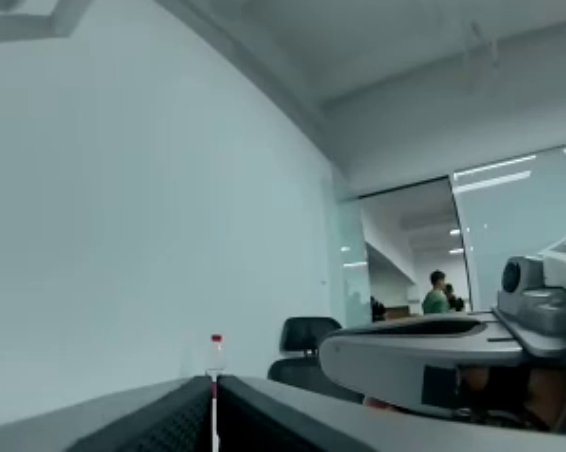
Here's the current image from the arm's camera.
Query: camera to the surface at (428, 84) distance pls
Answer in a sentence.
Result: It's about 2.7 m away.
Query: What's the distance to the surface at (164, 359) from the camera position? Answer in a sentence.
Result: That's 0.8 m.
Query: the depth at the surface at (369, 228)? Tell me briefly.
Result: 4.0 m, roughly.
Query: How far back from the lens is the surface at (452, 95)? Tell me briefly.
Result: Roughly 2.6 m.
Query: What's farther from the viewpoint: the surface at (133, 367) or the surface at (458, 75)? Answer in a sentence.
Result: The surface at (458, 75) is deeper.
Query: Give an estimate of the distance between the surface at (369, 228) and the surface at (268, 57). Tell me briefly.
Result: roughly 2.6 m
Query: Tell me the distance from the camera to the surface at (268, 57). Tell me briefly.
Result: Depth: 2.2 m.
